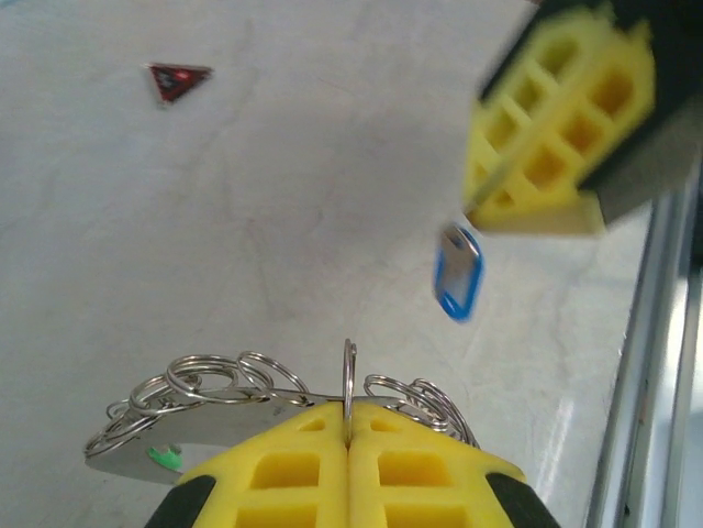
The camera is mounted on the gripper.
How far off is the blue key at pixel x=458, y=272 from whoever took this picture? A rough figure will do.

The camera is 0.16m from the blue key at pixel x=458, y=272.

So which is further, the spot at x=29, y=48 or the spot at x=420, y=162?

The spot at x=29, y=48, it's more distant.

farther from camera: the spot at x=562, y=187 or the spot at x=142, y=227?

The spot at x=142, y=227 lies farther out.

Estimate how far from the lens the spot at x=543, y=444 is. A rough figure will do.

It's about 0.26m away.

